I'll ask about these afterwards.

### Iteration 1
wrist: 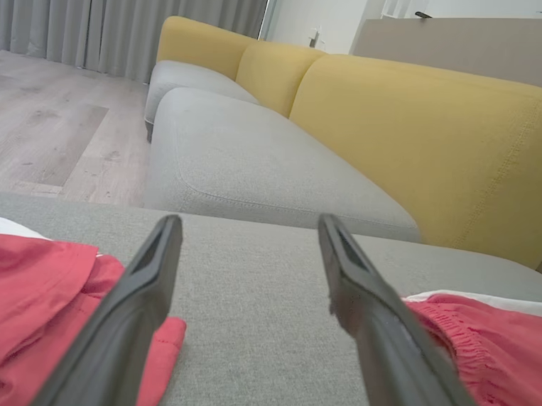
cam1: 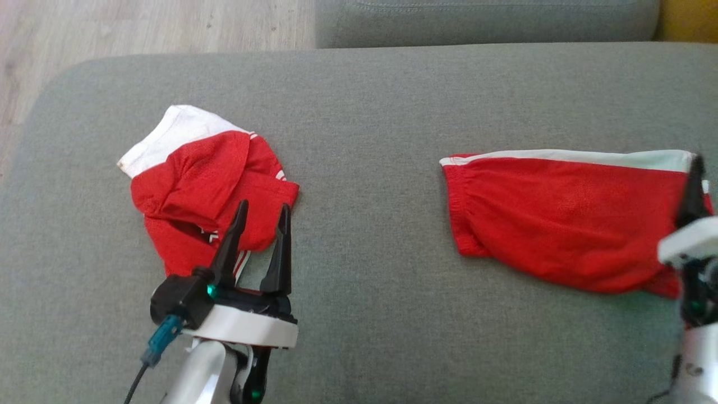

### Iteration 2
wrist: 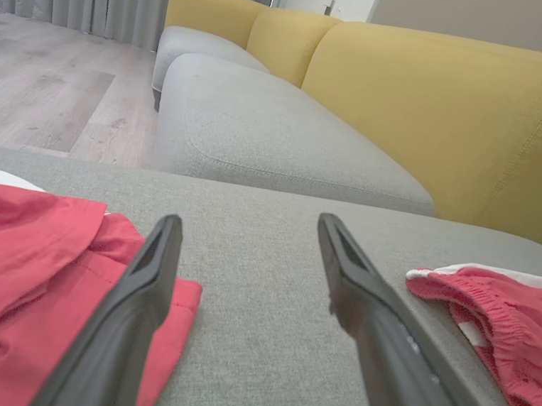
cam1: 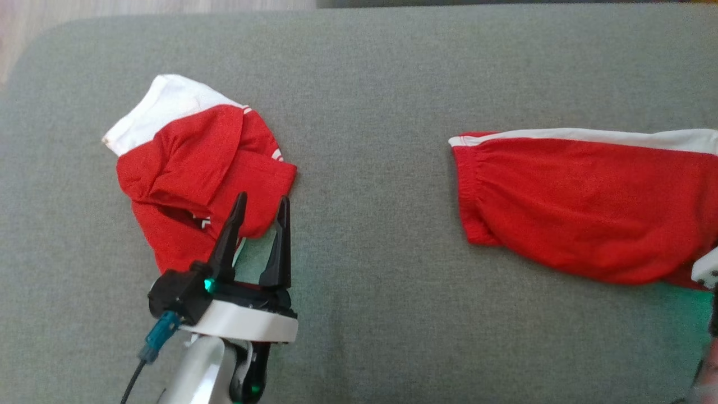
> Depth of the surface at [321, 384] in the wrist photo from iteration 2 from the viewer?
Its depth is about 0.6 feet.
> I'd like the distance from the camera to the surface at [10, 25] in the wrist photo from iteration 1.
About 9.1 feet from the camera.
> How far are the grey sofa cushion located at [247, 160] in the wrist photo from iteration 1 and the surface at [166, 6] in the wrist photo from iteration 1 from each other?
About 10.1 feet apart.
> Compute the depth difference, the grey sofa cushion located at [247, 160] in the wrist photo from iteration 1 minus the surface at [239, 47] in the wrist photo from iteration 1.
Looks like -6.2 feet.
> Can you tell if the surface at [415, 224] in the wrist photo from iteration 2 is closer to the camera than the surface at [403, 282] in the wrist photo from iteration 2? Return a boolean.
false
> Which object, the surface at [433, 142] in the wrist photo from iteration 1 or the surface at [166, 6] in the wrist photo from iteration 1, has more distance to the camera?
The surface at [166, 6] in the wrist photo from iteration 1 sits farther back.
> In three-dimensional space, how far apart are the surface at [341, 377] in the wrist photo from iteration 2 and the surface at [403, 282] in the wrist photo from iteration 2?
Close to 0.4 feet.
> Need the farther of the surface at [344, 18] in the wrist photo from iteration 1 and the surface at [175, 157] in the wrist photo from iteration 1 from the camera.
The surface at [344, 18] in the wrist photo from iteration 1 is further.
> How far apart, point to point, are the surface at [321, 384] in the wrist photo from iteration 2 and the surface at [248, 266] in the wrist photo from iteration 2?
Best guess: 0.3 feet.
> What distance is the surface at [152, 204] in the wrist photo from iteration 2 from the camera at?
Estimated at 1.0 feet.
